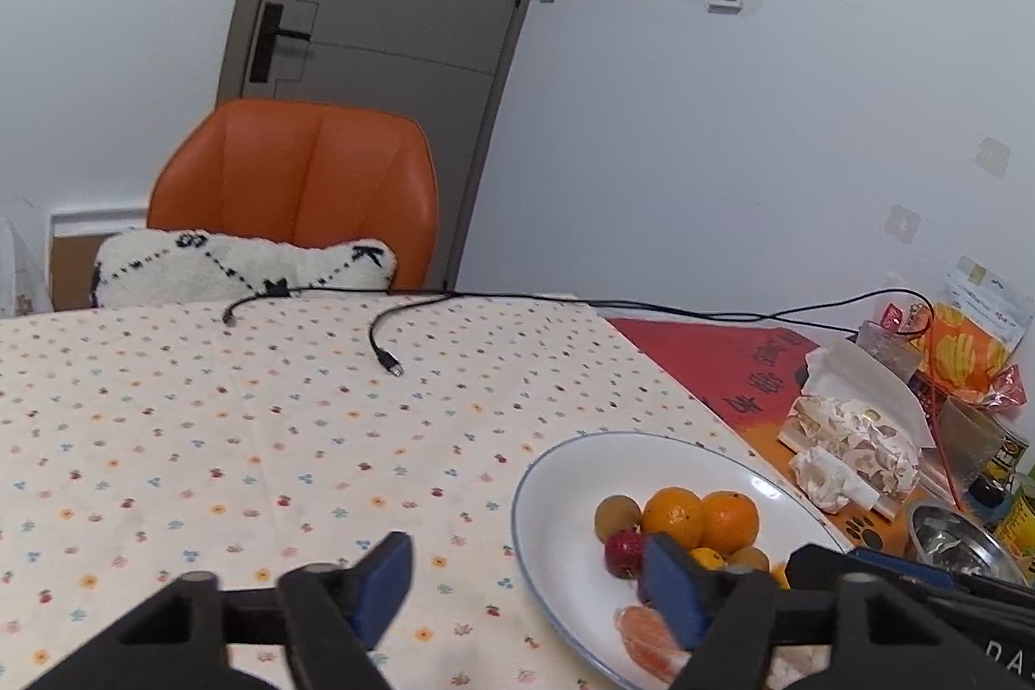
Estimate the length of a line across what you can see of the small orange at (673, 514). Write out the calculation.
Real span ~ 3.4 cm
Edge pixels: (646, 504), (703, 526)
Apparent span = sqrt((703 - 646)**2 + (526 - 504)**2) = 61 px
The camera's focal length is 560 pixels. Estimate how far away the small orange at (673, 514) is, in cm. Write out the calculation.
Distance from the camera = focal length * real span / apparent span = 560 * 3.4 / 61 = 31.2 cm
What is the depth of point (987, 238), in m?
0.603
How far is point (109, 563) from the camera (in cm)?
20.2
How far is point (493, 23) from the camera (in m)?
1.466
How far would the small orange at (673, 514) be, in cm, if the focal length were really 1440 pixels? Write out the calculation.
Distance from the camera = focal length * real span / apparent span = 1440 * 3.4 / 61 = 80.3 cm
